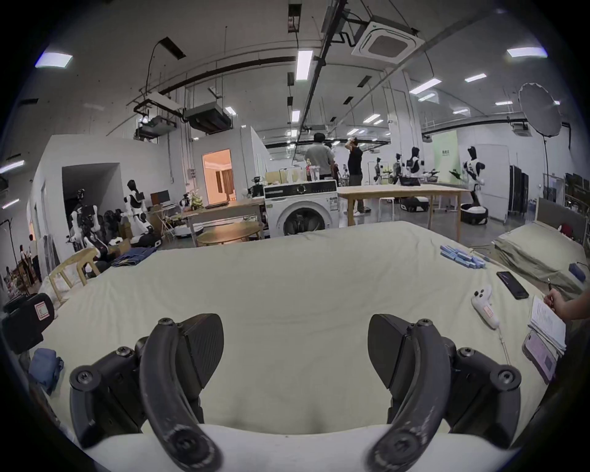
How far back from the lens is the point at [186, 314]? 0.38 m
what's the real distance the point at [418, 136] to the point at [446, 205] 3.21 m
Please report the distance between the lens and the point at [286, 378]. 0.23 m
Along the camera's viewing axis, how much farther is the point at [446, 205] than the point at [304, 220]? 1.85 m
Distance, the point at [286, 378] to the point at [304, 220]? 1.28 m
Between the point at [411, 214] and the point at [380, 176], how far is it? 2.80 m
Does the gap between the lens and the point at [411, 214] exceed 2 m? yep
